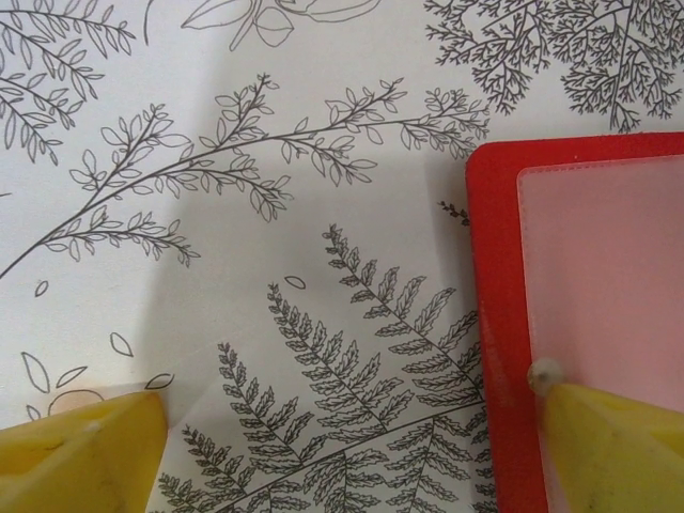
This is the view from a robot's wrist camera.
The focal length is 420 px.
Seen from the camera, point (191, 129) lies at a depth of 9.9 centimetres.
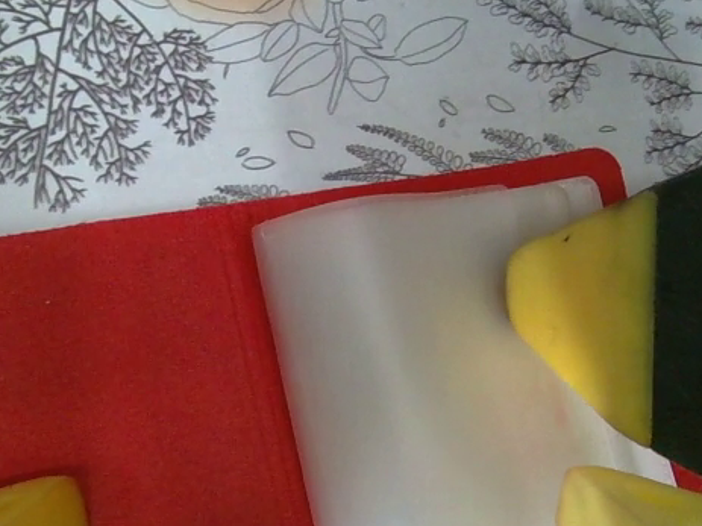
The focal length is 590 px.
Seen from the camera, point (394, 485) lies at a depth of 10.2 centimetres.
